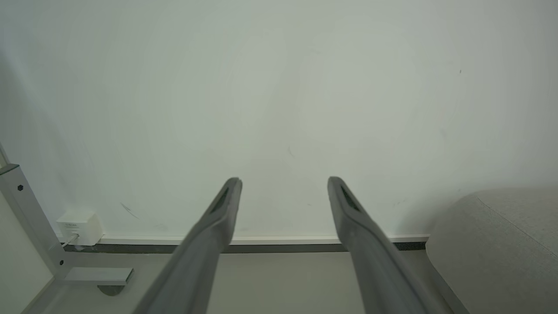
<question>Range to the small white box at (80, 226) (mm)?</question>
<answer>583 millimetres</answer>
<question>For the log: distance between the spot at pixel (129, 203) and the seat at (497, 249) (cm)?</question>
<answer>91.0 centimetres</answer>
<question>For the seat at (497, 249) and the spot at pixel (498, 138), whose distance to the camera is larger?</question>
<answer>the spot at pixel (498, 138)</answer>
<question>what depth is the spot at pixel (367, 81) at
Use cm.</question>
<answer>50.2 centimetres</answer>
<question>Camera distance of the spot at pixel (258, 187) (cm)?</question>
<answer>61.2 centimetres</answer>
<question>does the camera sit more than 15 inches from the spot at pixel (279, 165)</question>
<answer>yes</answer>
